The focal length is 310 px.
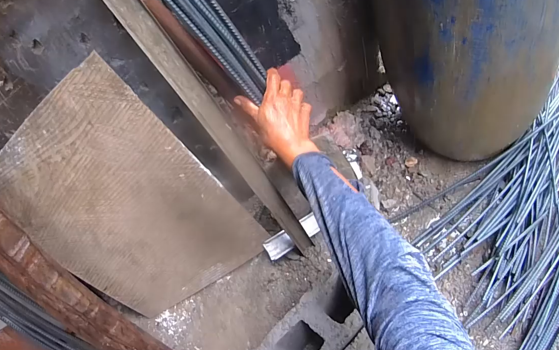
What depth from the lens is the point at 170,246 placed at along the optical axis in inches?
25.67

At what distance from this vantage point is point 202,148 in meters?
0.694

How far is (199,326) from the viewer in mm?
719

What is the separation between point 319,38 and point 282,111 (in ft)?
1.048

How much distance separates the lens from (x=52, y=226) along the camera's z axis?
0.511 meters

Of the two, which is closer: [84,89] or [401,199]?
[84,89]

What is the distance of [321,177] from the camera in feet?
1.374

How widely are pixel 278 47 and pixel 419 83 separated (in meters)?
0.320

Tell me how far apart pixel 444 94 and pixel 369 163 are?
33.6 cm

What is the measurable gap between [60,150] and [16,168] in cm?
10.4

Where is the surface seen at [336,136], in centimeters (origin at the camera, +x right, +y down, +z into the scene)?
(17.0, -11.3, 91.0)

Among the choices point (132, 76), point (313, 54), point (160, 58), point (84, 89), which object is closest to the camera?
point (160, 58)

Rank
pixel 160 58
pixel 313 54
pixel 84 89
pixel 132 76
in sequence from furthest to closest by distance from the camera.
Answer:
pixel 313 54 → pixel 132 76 → pixel 84 89 → pixel 160 58

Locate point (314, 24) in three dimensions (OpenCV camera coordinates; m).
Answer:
(0.090, -0.343, 0.657)

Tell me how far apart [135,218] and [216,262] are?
0.761 ft

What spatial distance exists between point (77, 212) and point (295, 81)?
0.583 metres

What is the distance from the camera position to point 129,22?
0.315 metres

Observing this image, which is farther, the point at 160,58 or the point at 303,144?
the point at 303,144

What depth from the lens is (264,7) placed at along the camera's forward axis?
0.565m

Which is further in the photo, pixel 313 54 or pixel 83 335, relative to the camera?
pixel 313 54

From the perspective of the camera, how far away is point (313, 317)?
513 mm

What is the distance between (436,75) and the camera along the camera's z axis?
0.523m

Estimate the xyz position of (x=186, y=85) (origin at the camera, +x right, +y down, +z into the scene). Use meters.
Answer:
(-0.126, -0.124, 0.404)
